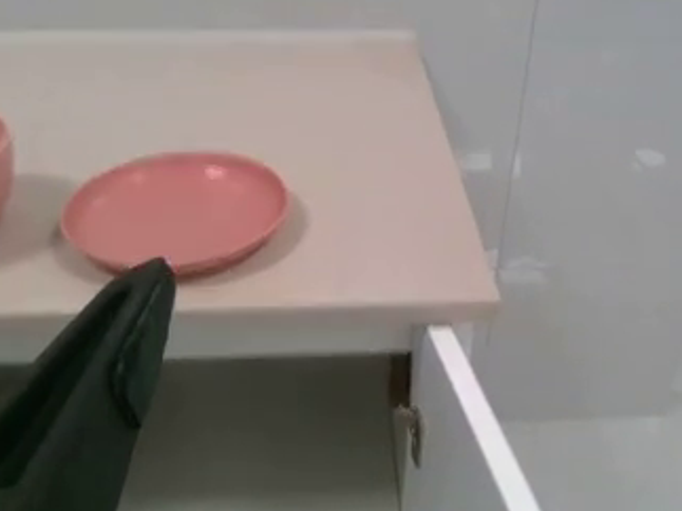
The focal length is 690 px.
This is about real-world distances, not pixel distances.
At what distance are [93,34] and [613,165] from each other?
77.4 cm

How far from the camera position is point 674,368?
134.1 cm

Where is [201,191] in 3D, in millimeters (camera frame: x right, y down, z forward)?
(-114, -52, 585)

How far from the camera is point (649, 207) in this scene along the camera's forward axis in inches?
44.43

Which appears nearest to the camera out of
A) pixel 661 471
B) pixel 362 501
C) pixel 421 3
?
pixel 362 501

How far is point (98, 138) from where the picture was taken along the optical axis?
679 mm

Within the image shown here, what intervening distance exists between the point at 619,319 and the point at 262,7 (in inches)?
32.63

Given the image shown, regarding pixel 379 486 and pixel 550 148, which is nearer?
pixel 379 486

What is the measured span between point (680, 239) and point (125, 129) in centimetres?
93.2

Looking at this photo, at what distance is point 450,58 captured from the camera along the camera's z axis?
97.6 centimetres

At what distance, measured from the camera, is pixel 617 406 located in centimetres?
136.4

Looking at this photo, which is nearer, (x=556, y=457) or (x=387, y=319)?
(x=387, y=319)

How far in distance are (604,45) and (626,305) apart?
51.4 cm

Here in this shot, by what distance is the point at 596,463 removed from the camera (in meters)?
1.213

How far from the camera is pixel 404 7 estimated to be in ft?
3.067

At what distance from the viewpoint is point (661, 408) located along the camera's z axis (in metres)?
1.294

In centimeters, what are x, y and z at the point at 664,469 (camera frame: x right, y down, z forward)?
(57.9, 38.5, 118.6)

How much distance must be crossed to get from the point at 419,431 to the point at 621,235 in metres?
0.780

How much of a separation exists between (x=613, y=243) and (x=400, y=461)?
66.2 centimetres

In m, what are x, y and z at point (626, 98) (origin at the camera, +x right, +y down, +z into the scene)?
(0.421, -0.232, 1.011)

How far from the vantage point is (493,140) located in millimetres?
1051

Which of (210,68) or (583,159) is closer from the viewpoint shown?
(210,68)

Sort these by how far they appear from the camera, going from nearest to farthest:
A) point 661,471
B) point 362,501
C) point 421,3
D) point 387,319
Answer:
point 387,319
point 362,501
point 421,3
point 661,471
